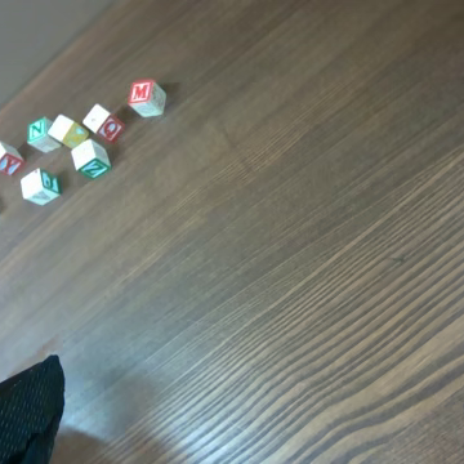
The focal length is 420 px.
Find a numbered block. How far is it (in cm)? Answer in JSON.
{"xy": [147, 96], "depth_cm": 48.4}
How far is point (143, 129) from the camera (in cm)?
50.9
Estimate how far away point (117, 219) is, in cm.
48.3
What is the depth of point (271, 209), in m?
0.423
